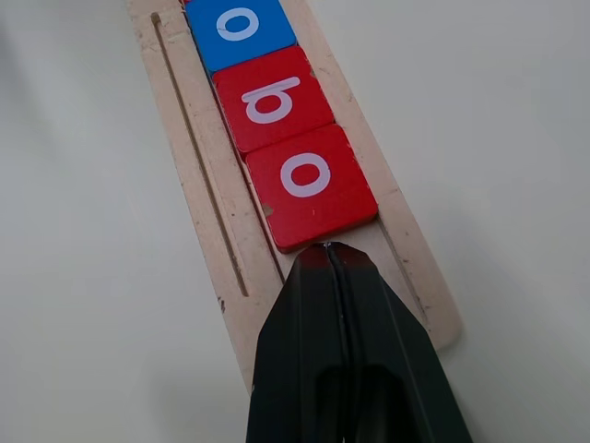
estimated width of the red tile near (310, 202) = 1.2 inches.
